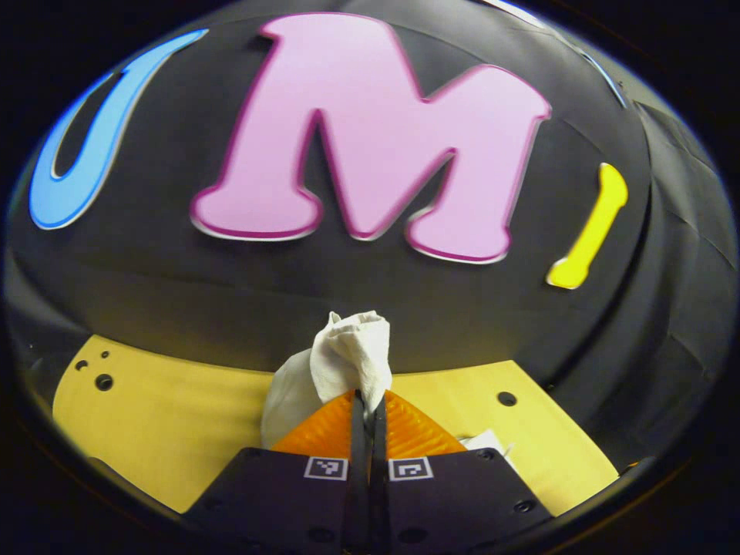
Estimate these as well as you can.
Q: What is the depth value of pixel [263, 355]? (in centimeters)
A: 31.1 cm or so.
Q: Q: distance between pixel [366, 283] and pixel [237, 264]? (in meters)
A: 0.130 m
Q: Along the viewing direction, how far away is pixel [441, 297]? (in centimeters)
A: About 28.6 cm from the camera.
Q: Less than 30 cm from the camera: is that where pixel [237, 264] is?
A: yes
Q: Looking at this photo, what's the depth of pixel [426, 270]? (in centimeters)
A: Approximately 25.5 cm.
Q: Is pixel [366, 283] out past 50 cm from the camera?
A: no
